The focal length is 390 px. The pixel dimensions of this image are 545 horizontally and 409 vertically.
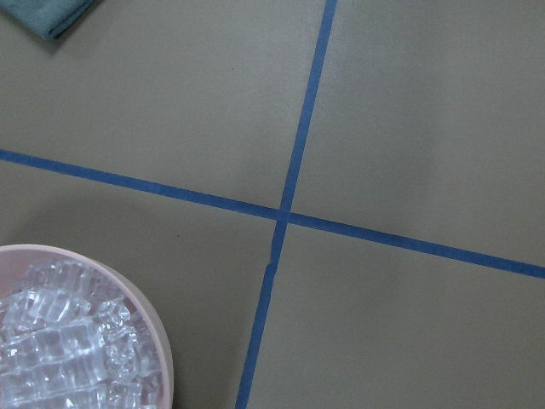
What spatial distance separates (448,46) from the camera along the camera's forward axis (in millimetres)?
368

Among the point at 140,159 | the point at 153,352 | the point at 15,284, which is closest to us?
the point at 153,352

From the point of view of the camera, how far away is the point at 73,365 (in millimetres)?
294

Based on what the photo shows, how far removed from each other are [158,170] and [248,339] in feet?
0.57

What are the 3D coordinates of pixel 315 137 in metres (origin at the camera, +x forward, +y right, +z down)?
(0.363, 0.039, -0.061)

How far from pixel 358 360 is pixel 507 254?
16.1 centimetres

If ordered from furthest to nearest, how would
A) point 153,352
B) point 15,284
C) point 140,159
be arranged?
point 140,159 → point 15,284 → point 153,352

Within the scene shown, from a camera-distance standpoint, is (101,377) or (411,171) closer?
(101,377)

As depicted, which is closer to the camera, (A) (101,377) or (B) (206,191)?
(A) (101,377)

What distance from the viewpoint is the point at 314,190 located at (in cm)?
35.9

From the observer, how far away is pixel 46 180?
1.209 ft

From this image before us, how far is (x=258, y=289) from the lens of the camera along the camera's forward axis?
352mm

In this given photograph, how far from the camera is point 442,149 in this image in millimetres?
358

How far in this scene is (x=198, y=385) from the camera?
0.34 metres

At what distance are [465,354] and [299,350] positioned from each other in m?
0.14

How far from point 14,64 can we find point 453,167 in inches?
16.87

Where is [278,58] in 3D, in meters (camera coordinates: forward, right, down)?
(0.372, 0.004, -0.137)

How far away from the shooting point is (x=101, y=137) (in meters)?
0.37

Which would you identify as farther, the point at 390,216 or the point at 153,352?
the point at 390,216

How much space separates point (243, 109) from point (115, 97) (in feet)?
0.40

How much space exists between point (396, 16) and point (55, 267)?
36.8cm

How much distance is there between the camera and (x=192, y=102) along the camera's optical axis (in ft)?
1.22

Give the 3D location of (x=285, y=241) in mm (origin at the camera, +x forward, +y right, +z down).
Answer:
(355, 11, 35)
